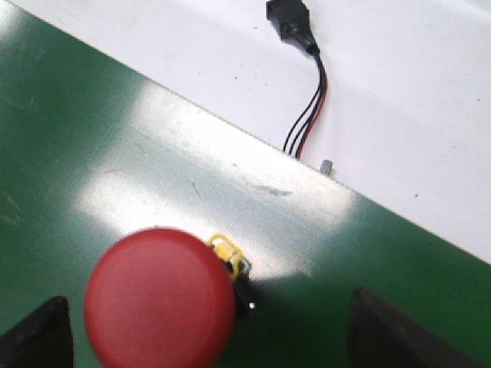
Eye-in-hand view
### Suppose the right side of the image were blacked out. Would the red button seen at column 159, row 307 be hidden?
No

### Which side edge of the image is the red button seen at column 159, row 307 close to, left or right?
Left

